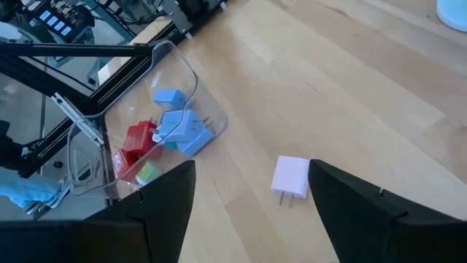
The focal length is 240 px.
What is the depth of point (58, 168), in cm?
60.5
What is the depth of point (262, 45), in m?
0.445
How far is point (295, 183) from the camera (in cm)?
28.4
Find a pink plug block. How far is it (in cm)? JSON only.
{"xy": [289, 183], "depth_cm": 28.6}
